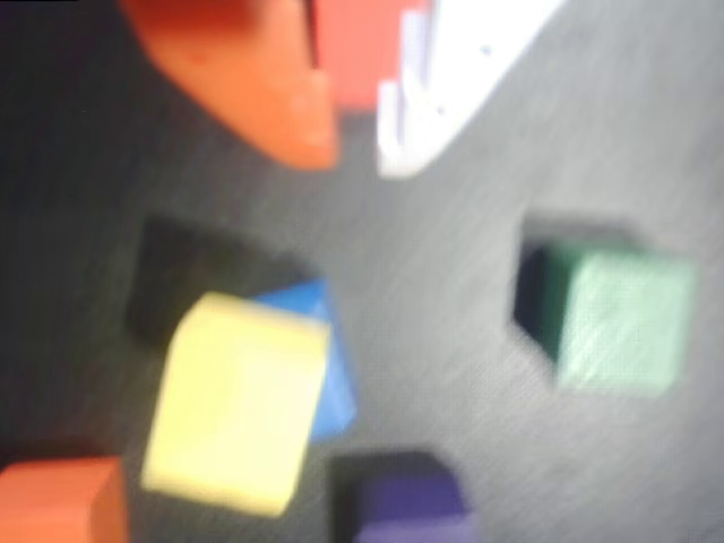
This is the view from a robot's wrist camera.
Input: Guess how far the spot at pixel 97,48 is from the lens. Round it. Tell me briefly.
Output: About 0.14 meters from the camera.
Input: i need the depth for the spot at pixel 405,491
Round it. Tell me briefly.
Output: Somewhere near 0.16 meters.
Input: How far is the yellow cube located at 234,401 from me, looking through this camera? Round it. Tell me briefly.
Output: 0.11 meters.
